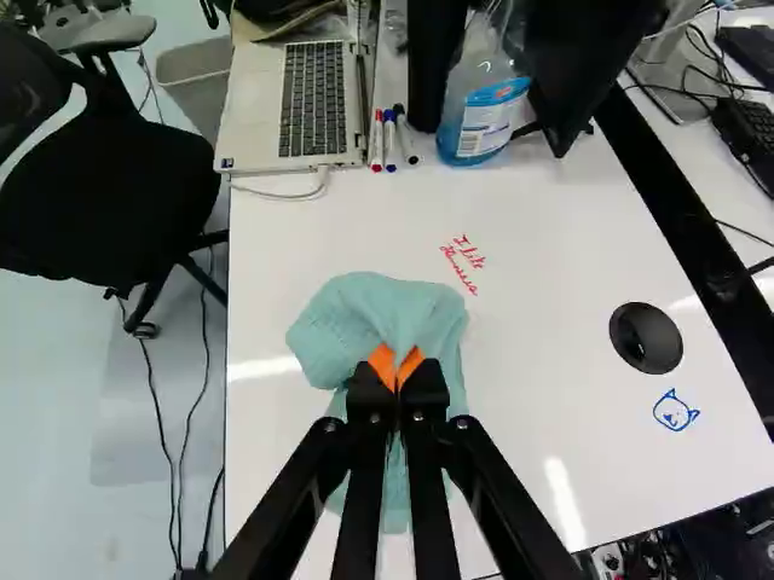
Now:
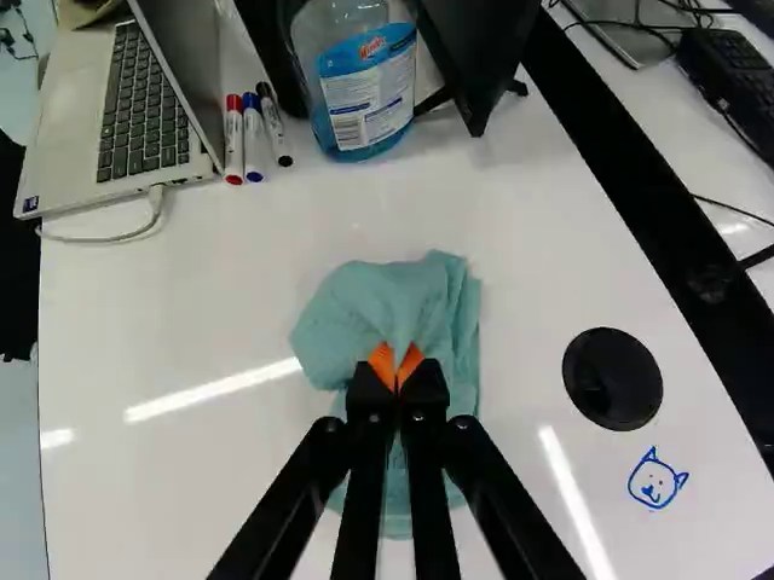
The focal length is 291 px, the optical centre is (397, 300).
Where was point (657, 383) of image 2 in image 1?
[679, 344]
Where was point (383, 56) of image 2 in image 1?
[508, 97]
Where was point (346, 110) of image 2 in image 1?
[473, 129]
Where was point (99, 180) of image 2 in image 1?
[280, 155]
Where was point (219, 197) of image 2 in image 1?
[364, 179]
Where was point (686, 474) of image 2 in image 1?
[697, 411]
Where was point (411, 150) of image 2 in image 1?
[504, 163]
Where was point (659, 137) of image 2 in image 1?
[693, 175]
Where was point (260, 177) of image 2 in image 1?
[395, 168]
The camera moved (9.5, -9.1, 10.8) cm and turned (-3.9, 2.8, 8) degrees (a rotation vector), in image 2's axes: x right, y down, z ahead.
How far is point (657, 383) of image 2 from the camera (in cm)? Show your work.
Same point in image 1: (679, 344)
Lens distortion: small
Corrected for the turn = (679, 344) rotated by (3.9, -2.8, -8) degrees = (654, 286)
Disparity in y = 286 - 383 = -97 px
Pixels from centre = 286 - 300 = -14 px
Depth = (focal length * move down - pixels from centre * move ahead) / disparity = (291 * (-9.1) - (-14) * 10.8) / (-97) = (-2648.1 - (-151.2)) / (-97) = -2496.9 / (-97) = 25.7 cm
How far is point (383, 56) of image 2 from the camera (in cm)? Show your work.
Same point in image 1: (508, 97)
Lens distortion: small
Corrected for the turn = (508, 97) rotated by (3.9, -2.8, -8) degrees = (466, 56)
Disparity in x = 466 - 383 = 83 px
Pixels from centre = 466 - 397 = 69 px
Depth = (focal length * move right - pixels from centre * move ahead) / disparity = (291 * 9.5 - 69 * 10.8) / 83 = (2764.5 - 745.2) / 83 = 2019.3 / 83 = 24.3 cm
